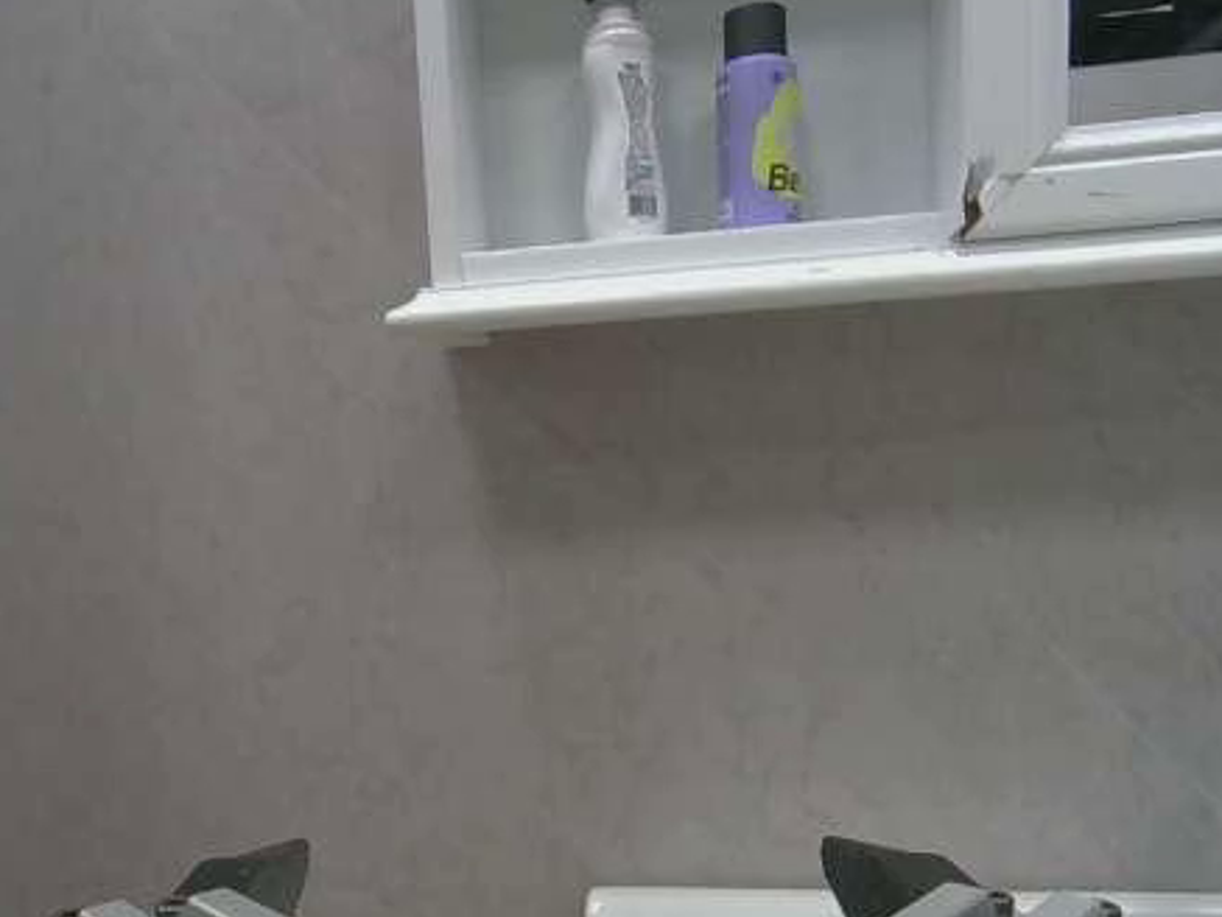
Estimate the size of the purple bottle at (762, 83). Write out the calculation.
Real span: about 11.8 cm
Endpoints: (762, 4), (762, 225)
Span in pixels = 225 - 4 = 221 px
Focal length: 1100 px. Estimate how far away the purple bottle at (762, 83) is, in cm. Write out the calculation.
Distance = focal length * real span / span in pixels = 1100 * 11.8 / 221 = 58.7 cm
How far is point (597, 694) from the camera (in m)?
0.72
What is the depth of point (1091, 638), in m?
0.66
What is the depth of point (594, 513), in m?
0.70
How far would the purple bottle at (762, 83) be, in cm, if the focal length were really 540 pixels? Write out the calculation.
Distance = focal length * real span / span in pixels = 540 * 11.8 / 221 = 28.8 cm
